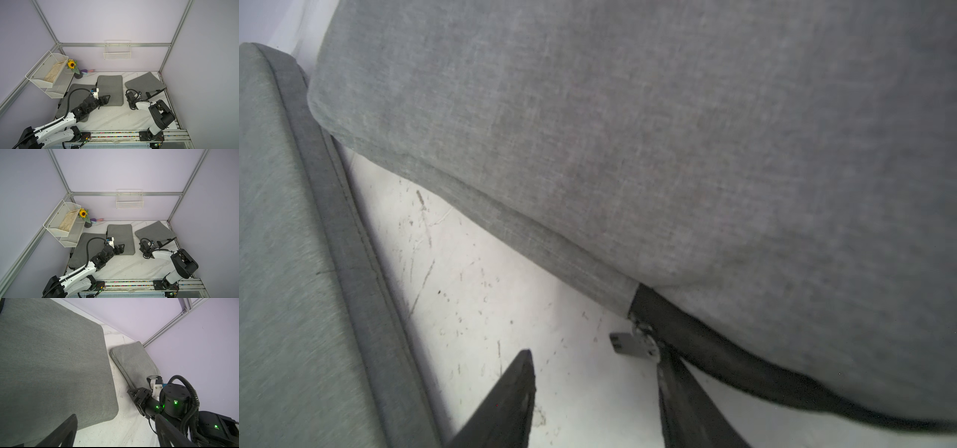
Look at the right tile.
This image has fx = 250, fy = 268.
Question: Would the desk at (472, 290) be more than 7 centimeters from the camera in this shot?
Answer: Yep

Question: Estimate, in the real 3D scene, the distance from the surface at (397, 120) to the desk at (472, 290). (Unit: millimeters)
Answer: 90 millimeters

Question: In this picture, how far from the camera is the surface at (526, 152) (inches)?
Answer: 3.7 inches

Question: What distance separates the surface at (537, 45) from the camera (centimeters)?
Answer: 9.3 centimeters

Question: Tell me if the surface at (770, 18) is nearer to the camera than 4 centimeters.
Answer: Nope

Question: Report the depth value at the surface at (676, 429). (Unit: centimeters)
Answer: 7.7 centimeters

